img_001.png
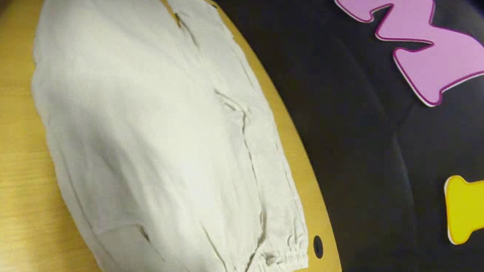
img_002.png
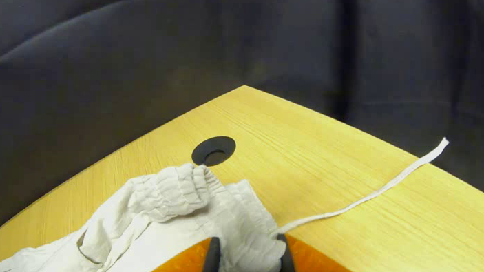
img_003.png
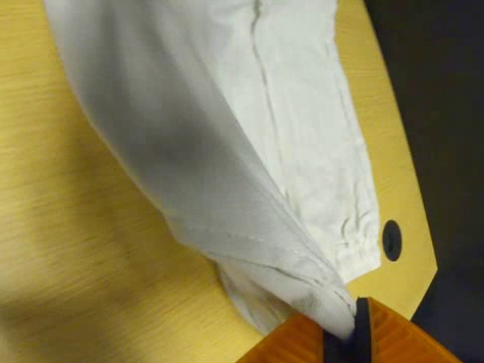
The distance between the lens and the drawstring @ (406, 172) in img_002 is 0.151 m.
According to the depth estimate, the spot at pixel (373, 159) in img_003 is 0.343 m from the camera.
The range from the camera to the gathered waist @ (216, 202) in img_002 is 0.153 m.
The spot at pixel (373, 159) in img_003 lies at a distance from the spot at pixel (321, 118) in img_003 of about 0.112 m.
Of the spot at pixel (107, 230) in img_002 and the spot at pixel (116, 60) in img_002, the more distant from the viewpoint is the spot at pixel (116, 60) in img_002.
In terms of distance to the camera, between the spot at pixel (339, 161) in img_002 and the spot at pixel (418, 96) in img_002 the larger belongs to the spot at pixel (418, 96) in img_002.
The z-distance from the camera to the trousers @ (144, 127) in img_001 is 0.203 m.
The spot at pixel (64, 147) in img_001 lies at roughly 0.139 m from the camera.
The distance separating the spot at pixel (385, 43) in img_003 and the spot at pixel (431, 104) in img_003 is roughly 0.121 m.
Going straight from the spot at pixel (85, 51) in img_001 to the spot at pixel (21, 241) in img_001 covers 0.209 m.
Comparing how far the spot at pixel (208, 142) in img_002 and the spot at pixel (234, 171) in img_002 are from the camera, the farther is the spot at pixel (208, 142) in img_002.
